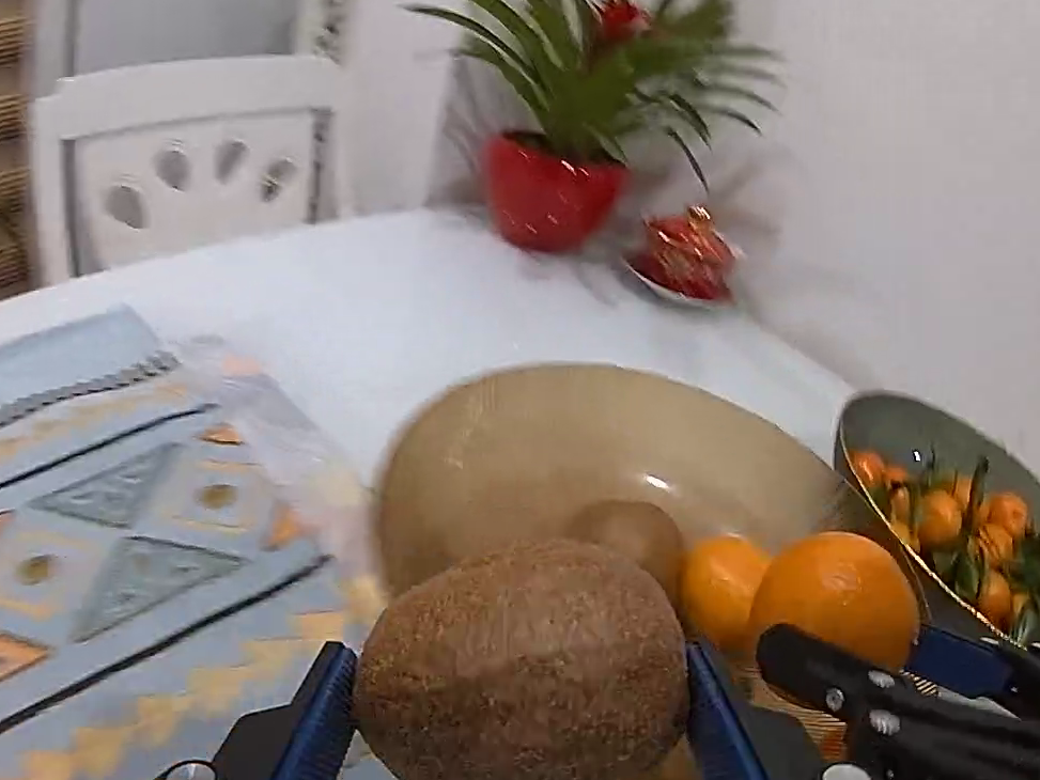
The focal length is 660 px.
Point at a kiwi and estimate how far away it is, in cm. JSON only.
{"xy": [523, 679], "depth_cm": 10.1}
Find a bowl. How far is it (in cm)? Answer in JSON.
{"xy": [909, 433], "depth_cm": 46.3}
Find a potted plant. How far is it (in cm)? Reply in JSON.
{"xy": [606, 71], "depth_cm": 53.0}
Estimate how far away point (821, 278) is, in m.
0.613
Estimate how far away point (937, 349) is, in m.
0.550
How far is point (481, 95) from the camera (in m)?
0.658
